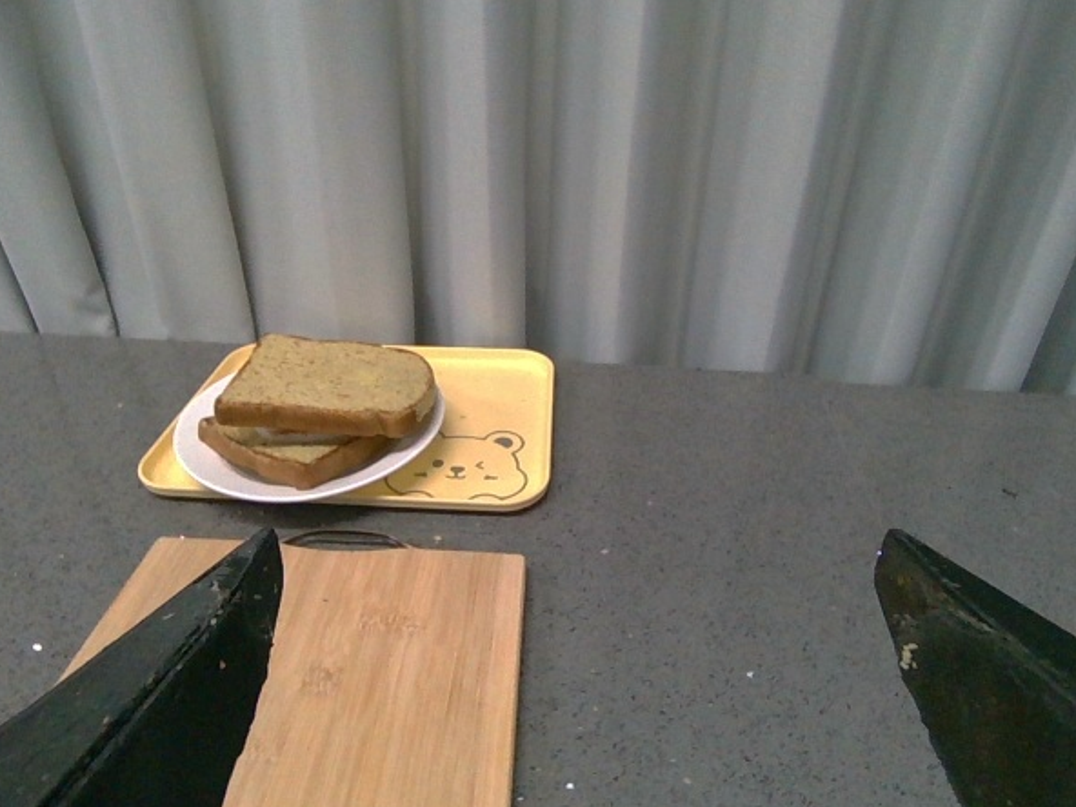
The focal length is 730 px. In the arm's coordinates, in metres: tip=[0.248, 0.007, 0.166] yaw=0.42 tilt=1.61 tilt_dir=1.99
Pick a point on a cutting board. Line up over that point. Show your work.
Cutting board: at (391, 686)
Where the gripper would land: below the image
Gap right in the image: about -0.072 m
Gap up in the image: about 0.175 m
Image right, in the arm's axes = (cos(yaw), sin(yaw)) = (cos(0.42), sin(0.42)) = (0.913, 0.408)
Image up, in the arm's axes = (-sin(yaw), cos(yaw)) = (-0.408, 0.913)
Move = gap right * image right + gap up * image up = -0.072 * (0.913, 0.408) + 0.175 * (-0.408, 0.913) = (-0.137, 0.130) m
New position = tip + move = (0.248, 0.007) + (-0.137, 0.130) = (0.111, 0.137) m
Distance to move = sqrt((-0.137)^2 + 0.130^2) = 0.189 m
Lined up already (within 0.02 m)? 0.189 >= 0.02, so no
